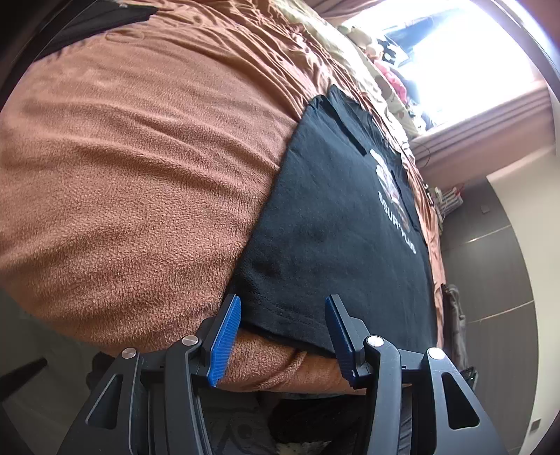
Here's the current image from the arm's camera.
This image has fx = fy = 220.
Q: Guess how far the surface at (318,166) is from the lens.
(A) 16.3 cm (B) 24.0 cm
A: B
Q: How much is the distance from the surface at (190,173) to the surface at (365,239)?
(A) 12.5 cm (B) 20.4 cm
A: B
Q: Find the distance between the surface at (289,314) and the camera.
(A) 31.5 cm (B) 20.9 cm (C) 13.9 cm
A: C
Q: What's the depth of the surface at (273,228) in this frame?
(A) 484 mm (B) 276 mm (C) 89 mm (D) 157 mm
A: D
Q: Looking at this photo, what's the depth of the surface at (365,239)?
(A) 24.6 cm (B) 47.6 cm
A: A
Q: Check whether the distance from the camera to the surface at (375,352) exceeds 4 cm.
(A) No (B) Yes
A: B
